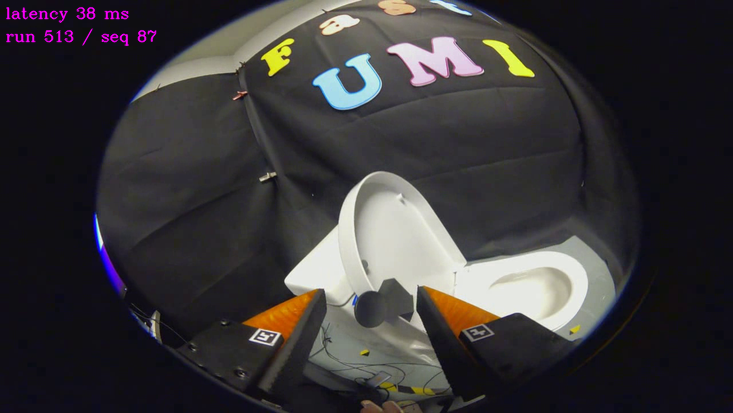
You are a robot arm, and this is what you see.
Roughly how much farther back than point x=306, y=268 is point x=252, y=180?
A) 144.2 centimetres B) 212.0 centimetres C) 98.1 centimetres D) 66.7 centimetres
D
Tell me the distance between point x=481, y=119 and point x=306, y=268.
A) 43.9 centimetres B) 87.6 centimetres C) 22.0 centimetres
B
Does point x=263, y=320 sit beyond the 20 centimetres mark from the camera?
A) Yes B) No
B
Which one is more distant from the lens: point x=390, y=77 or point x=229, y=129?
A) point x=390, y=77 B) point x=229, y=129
B
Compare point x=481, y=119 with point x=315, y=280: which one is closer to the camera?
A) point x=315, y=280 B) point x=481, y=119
A
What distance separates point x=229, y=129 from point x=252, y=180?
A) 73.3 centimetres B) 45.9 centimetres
B
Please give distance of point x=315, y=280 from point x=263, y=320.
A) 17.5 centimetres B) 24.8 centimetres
A
